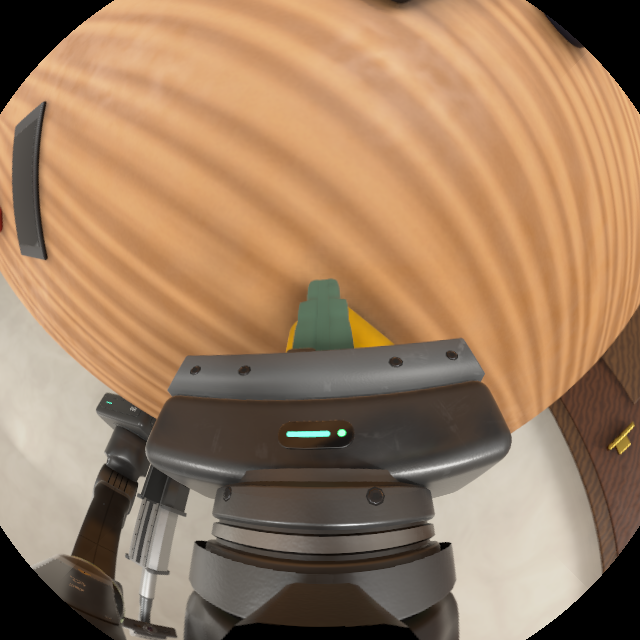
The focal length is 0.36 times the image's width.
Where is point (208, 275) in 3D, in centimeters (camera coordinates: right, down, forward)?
(-10.4, -4.1, 19.3)

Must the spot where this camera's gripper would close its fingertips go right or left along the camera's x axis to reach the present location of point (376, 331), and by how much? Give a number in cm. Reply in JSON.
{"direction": "right", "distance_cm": 5.0}

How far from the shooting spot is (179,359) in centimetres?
26.2

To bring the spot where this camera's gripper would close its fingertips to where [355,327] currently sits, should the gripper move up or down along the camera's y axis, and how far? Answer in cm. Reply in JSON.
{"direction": "down", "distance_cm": 2.6}

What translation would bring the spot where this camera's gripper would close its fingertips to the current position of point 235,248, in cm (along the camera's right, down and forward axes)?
(-7.5, -4.0, 1.6)

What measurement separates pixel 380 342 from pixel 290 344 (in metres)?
0.080

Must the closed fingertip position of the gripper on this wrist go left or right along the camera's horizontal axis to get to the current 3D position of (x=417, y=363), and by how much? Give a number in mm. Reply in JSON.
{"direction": "right", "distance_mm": 28}

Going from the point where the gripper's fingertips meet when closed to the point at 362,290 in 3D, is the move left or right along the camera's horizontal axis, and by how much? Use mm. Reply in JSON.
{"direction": "right", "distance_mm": 35}

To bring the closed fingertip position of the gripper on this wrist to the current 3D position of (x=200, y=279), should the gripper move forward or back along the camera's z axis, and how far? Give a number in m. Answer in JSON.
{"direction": "forward", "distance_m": 0.033}

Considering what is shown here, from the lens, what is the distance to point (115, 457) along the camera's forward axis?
1.151ft

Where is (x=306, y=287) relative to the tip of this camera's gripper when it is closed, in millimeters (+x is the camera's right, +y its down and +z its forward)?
(-15, -8, 38)

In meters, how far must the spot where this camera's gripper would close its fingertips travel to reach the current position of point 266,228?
0.070

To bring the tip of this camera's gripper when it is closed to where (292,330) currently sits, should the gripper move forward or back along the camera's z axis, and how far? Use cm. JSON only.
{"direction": "forward", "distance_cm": 4.3}

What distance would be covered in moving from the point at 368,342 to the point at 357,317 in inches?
1.11

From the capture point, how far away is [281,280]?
0.196 m

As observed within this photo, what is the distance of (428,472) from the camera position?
0.135 ft

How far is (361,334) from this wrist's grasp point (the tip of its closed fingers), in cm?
4.7

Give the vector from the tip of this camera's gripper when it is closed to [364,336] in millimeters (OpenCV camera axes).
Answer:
(33, 34, 20)

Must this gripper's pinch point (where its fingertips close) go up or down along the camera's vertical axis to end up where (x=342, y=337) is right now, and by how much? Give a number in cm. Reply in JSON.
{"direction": "down", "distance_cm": 2.8}

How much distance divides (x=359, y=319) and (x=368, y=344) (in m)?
0.030
